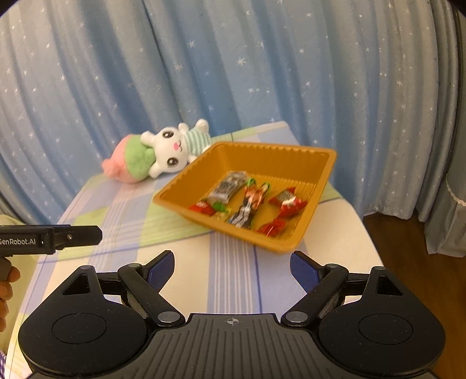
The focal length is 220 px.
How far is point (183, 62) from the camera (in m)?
0.589
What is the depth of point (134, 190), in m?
0.576
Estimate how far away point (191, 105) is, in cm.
68.1
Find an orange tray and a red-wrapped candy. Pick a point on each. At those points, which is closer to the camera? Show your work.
Orange tray: at (303, 167), depth ≈ 38.6 cm
Red-wrapped candy: at (290, 204), depth ≈ 33.1 cm
Compare the depths: 33.1 < 38.6
Closer: red-wrapped candy
